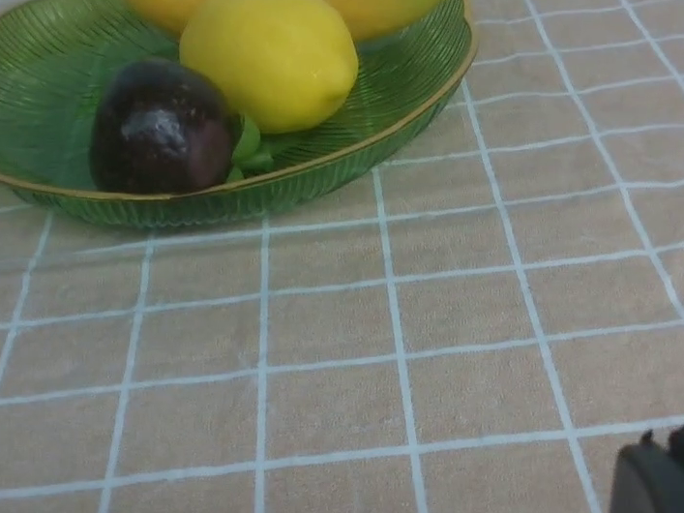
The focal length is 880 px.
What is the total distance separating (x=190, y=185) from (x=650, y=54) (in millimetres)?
242

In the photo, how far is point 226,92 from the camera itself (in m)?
0.379

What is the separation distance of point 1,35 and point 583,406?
34.9 cm

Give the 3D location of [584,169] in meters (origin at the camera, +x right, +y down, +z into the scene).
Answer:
(0.102, -0.036, 0.374)

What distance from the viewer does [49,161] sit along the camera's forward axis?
421mm

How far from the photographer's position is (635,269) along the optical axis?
32.3 centimetres

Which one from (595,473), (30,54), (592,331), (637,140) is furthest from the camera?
(30,54)

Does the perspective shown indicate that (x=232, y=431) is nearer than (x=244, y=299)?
Yes

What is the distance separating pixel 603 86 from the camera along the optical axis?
1.385 feet

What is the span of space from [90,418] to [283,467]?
7.3 centimetres

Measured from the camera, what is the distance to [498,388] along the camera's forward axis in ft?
0.940

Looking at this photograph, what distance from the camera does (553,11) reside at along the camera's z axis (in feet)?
1.598

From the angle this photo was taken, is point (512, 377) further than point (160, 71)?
No

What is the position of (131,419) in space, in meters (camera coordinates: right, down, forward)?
(-0.071, 0.055, 0.294)

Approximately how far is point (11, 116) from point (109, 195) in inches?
5.58

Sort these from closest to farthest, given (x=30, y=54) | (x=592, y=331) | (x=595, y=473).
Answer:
(x=595, y=473) < (x=592, y=331) < (x=30, y=54)

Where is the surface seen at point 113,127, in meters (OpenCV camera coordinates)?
(-0.087, -0.049, 0.338)

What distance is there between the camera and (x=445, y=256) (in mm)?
340

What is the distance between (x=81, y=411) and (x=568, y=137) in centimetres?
23.7

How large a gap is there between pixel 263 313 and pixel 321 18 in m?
0.132

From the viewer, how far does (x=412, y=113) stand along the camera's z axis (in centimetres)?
34.8

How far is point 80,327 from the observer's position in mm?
332

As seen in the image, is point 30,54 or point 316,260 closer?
point 316,260
